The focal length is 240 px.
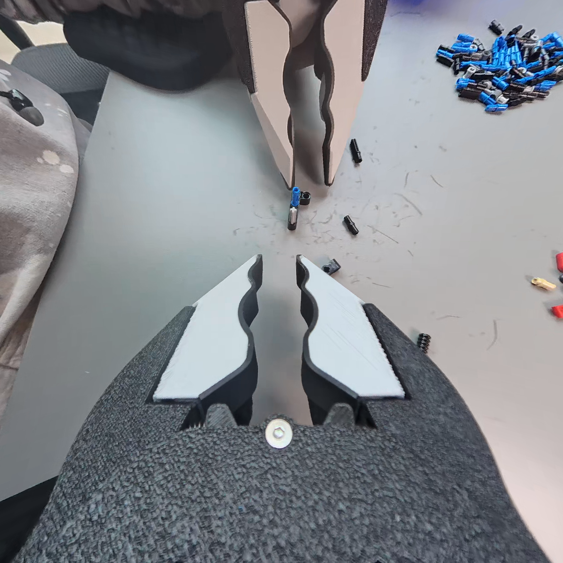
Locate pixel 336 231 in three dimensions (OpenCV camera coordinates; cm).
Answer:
(4.3, -3.9, 18.5)

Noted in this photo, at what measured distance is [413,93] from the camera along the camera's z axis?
226 millimetres

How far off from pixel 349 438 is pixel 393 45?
0.355 m

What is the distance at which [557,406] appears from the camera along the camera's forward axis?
14.9 cm

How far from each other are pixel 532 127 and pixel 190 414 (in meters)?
0.340

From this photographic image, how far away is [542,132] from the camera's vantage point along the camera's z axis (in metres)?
0.212

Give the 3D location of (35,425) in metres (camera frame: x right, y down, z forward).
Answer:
(-0.153, 0.089, 0.147)

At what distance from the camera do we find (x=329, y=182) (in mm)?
186

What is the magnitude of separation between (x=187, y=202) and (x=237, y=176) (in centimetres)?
4.8

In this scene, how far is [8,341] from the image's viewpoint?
0.156m

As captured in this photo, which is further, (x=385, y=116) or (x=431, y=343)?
(x=385, y=116)

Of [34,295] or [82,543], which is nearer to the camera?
[82,543]

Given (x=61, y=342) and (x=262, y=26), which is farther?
(x=61, y=342)

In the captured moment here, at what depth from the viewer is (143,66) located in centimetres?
21.5

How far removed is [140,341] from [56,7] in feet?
1.131

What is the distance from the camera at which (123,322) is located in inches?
6.50

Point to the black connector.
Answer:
(330, 265)

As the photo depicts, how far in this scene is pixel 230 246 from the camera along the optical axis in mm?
182
